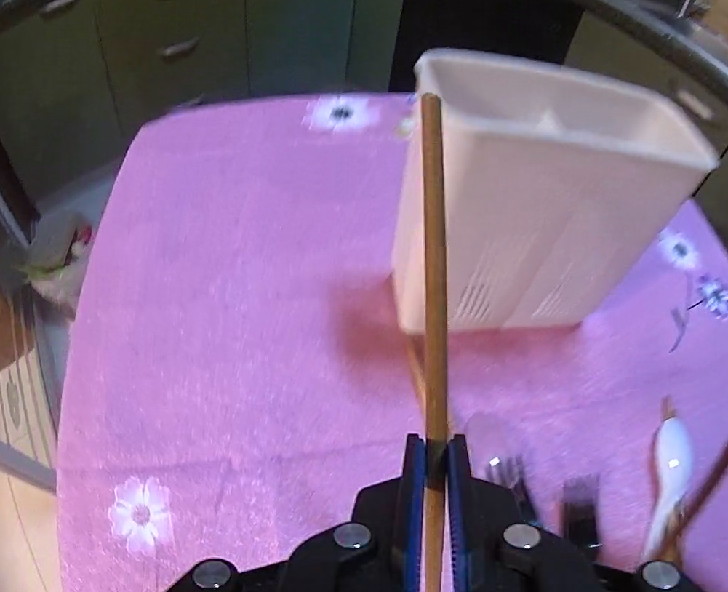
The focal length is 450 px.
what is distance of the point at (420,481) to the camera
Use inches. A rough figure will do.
4in
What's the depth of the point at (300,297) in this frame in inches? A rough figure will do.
11in
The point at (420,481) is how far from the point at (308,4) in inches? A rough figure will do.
63in
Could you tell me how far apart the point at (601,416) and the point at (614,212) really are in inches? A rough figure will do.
5in
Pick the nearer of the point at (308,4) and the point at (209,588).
the point at (209,588)
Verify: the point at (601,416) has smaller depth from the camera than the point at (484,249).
no
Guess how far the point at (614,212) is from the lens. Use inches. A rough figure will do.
7in
